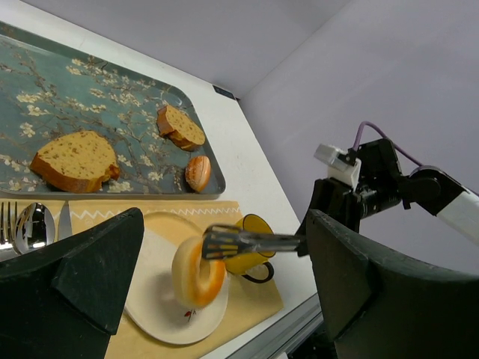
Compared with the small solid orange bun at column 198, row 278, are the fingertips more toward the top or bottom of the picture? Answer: top
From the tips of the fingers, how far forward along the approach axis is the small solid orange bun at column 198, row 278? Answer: 61 millimeters
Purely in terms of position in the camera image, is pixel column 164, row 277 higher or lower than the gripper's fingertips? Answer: lower
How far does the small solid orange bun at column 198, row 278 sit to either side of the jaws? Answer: left 40 millimeters
